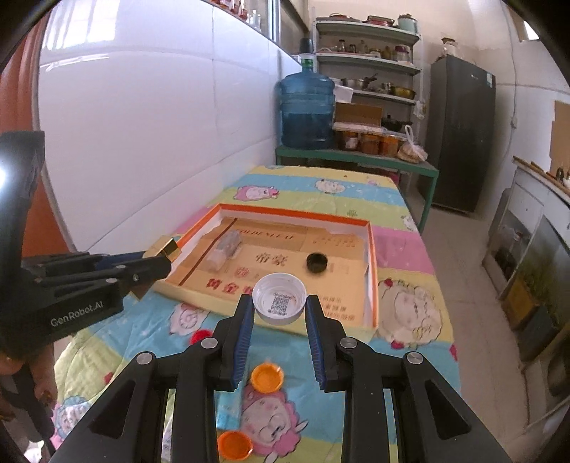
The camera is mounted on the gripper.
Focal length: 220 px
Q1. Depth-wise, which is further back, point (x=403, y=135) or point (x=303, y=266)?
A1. point (x=403, y=135)

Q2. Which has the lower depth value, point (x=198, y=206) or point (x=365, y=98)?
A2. point (x=198, y=206)

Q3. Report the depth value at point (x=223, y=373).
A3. 0.062 m

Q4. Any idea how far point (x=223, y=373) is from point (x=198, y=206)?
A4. 0.503 m

